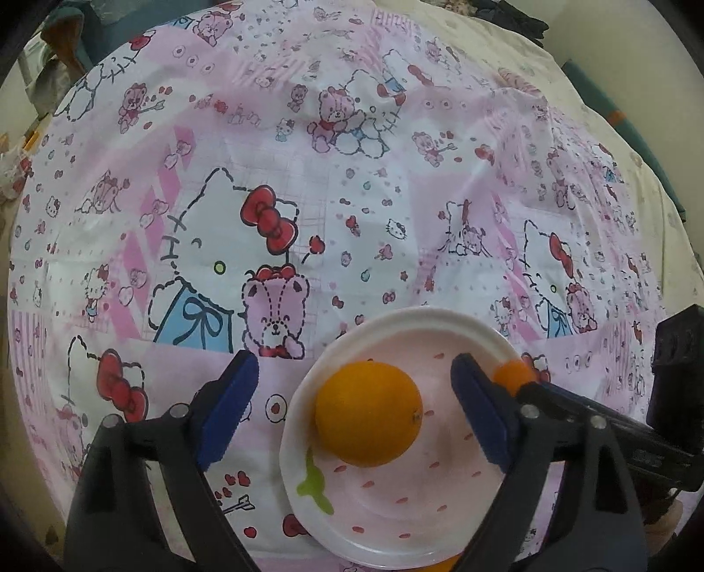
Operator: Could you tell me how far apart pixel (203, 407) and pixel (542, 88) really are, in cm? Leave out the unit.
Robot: 106.7
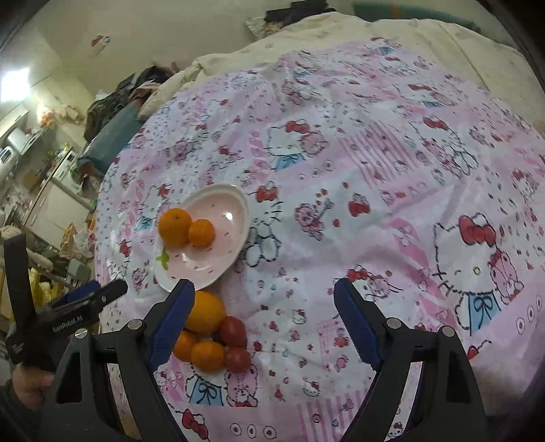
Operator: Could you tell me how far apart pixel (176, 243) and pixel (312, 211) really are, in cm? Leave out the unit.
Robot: 22.6
